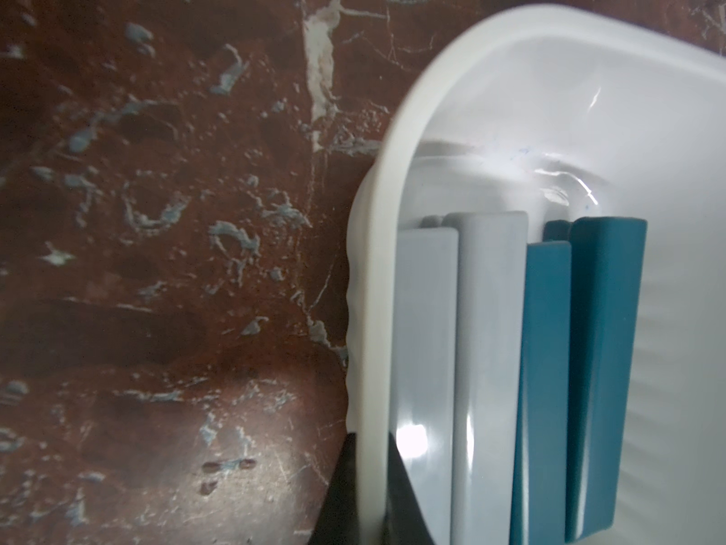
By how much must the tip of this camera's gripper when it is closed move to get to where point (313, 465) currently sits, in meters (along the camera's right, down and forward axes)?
(-0.022, 0.025, 0.031)

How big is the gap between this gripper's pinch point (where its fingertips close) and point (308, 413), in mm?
37

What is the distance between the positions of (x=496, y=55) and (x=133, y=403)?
139 millimetres

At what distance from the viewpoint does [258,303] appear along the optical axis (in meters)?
0.114

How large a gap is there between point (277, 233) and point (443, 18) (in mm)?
111

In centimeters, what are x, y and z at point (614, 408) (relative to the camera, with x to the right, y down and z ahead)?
(10.9, 5.5, 13.1)

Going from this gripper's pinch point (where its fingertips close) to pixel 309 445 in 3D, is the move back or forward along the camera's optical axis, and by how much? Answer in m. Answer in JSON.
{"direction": "forward", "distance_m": 0.030}

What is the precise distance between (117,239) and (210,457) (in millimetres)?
78

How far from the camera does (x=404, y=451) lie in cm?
9.7

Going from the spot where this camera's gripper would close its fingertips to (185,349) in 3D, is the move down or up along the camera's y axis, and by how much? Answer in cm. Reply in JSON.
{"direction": "up", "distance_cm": 2.5}

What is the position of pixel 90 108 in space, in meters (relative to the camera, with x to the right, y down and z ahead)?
(-0.081, -0.046, 0.092)

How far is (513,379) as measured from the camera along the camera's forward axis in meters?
0.110

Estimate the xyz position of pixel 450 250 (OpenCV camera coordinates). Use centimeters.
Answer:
(2.8, -0.7, 9.5)

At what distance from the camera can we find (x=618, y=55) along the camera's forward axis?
0.070 m

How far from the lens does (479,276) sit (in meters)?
0.100

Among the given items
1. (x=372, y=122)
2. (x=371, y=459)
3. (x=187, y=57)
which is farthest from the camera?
(x=372, y=122)

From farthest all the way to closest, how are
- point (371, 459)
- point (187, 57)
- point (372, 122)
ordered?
1. point (372, 122)
2. point (187, 57)
3. point (371, 459)

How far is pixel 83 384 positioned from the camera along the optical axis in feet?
0.319

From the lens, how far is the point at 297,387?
4.78 inches

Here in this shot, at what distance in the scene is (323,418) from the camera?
127 mm

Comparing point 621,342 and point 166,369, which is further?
point 621,342

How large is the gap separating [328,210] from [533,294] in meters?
0.083

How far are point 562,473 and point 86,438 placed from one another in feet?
0.578

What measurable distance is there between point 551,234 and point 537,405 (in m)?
0.070

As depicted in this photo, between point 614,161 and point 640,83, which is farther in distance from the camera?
point 614,161

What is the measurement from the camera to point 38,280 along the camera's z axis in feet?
0.300
